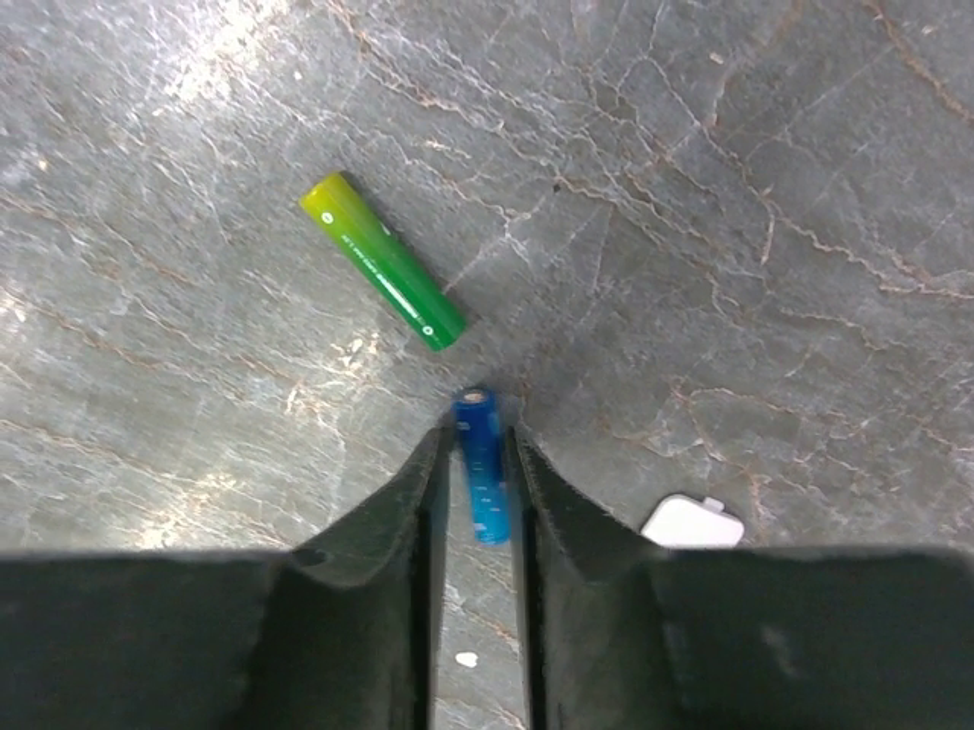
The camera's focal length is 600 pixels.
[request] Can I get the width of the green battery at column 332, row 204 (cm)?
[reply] Looks like 1.0 centimetres.
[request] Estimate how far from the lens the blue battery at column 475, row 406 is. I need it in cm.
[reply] Somewhere near 14.1 centimetres.
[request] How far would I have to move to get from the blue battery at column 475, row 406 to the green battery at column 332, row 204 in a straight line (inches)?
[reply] Roughly 2.2 inches.
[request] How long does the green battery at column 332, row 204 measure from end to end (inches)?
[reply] Looks like 1.7 inches.
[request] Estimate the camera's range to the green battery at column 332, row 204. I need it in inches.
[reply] The green battery at column 332, row 204 sits about 4.6 inches away.
